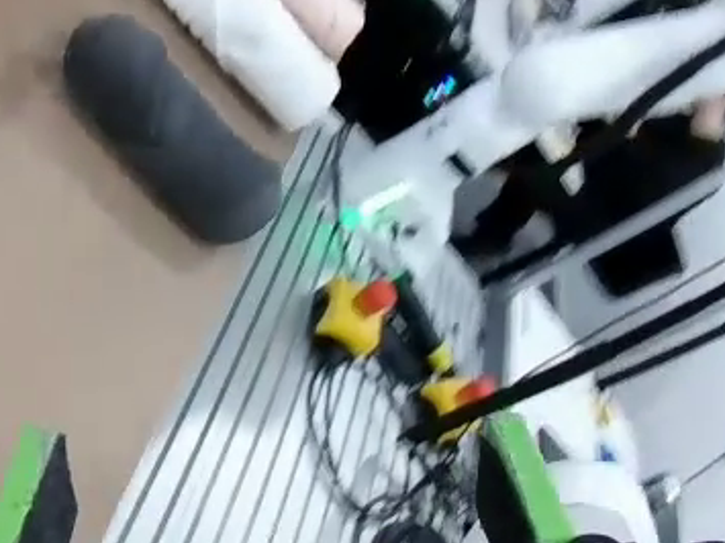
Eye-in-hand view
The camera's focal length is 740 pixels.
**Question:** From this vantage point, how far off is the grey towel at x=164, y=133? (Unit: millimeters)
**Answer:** In this image, the depth of the grey towel at x=164, y=133 is roughly 527 millimeters.

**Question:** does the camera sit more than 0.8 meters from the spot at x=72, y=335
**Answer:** No

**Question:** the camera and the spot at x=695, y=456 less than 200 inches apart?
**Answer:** Yes

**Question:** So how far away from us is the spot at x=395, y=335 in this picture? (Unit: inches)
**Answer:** The spot at x=395, y=335 lies at roughly 39.7 inches from the camera.

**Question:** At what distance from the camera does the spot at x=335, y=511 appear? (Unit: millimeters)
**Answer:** From where the picture was taken, the spot at x=335, y=511 is about 800 millimeters away.

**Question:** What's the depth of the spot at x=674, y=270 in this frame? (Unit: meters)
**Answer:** The spot at x=674, y=270 has a depth from the camera of 2.728 meters.

